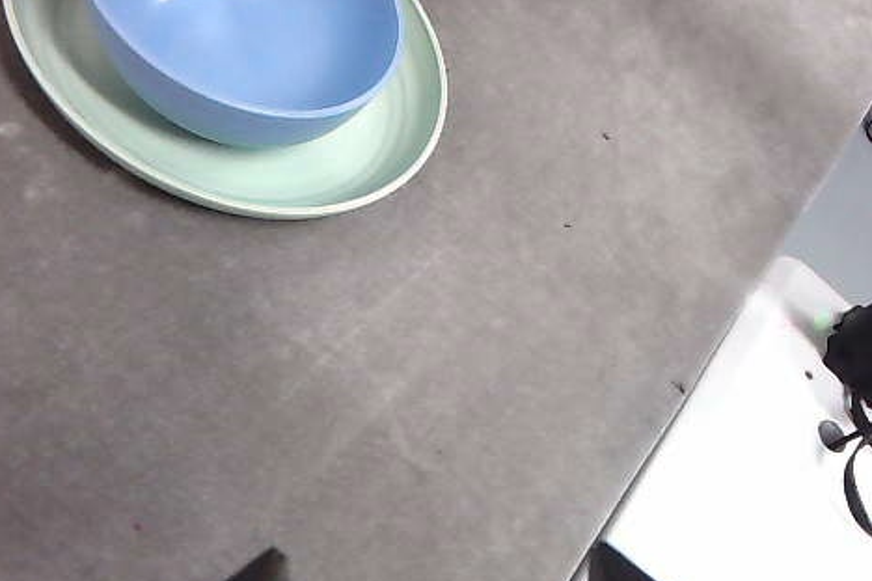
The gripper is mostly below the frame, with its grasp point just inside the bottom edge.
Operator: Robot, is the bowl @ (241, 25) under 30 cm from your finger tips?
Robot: No.
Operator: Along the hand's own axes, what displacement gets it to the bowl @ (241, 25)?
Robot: Left 9.7 cm, up 8.3 cm, forward 33.6 cm.
